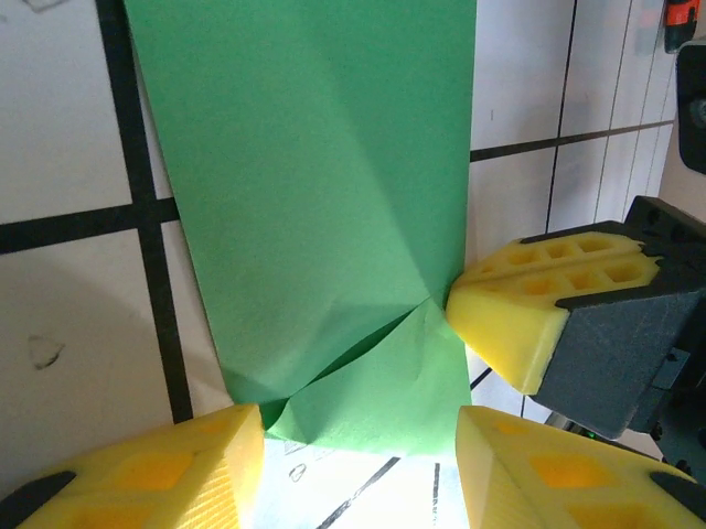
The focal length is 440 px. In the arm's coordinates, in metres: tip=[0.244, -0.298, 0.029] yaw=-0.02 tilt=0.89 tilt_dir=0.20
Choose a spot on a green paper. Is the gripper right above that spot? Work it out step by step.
Green paper: pixel (386, 402)
Where the gripper would land: (295, 393)
Gap right in the image ≈ 0.034 m
Gap up in the image ≈ -0.019 m
Image right, in the arm's axes = (cos(yaw), sin(yaw)) = (cos(-0.02), sin(-0.02)) = (1.000, -0.020)
Image up, in the arm's axes = (-sin(yaw), cos(yaw)) = (0.020, 1.000)
Move = gap right * image right + gap up * image up = 0.034 * (1.000, -0.020) + (-0.019) * (0.020, 1.000) = (0.034, -0.020) m
Goal = tip + move = (0.244, -0.298) + (0.034, -0.020) = (0.278, -0.318) m
Distance to move = sqrt(0.034^2 + (-0.020)^2) = 0.039 m
Lined up (within 0.02 m)? 0.039 >= 0.02, so no
